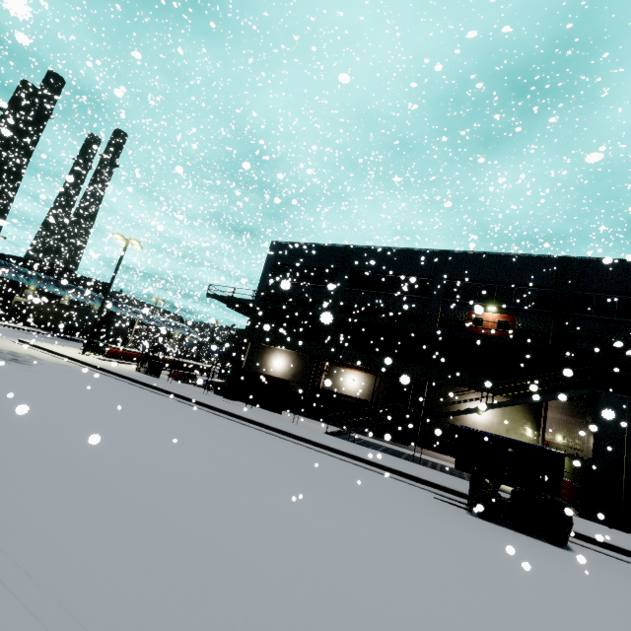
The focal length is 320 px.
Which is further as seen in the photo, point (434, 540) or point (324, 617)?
point (434, 540)

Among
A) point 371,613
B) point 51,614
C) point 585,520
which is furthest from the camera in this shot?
point 585,520

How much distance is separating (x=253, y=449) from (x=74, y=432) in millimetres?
5129

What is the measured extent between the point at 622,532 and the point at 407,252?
20.3 m

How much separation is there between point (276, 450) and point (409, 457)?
851 cm

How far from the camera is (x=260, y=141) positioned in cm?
1012

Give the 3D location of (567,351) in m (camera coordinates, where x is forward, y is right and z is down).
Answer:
(17.81, 14.22, 2.03)

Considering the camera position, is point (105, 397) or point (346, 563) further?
point (105, 397)

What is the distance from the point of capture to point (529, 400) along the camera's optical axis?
46.1ft

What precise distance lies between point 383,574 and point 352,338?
839 inches

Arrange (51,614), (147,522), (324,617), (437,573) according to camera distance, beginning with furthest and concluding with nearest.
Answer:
1. (437,573)
2. (147,522)
3. (324,617)
4. (51,614)

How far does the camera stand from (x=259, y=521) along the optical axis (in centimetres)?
580

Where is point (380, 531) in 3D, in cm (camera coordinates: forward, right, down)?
(670, 137, 459)

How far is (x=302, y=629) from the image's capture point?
3537 millimetres

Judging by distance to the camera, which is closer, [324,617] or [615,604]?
[324,617]

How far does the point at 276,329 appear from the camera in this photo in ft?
95.7

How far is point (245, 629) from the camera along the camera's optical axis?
3.35 m

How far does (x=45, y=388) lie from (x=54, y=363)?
856 cm

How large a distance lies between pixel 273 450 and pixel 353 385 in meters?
14.5

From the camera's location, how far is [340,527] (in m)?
6.40

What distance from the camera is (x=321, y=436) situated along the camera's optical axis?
15.3 meters

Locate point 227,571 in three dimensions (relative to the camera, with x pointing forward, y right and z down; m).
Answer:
(4.20, -1.18, 3.41)

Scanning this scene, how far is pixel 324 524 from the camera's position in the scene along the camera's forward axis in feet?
21.0
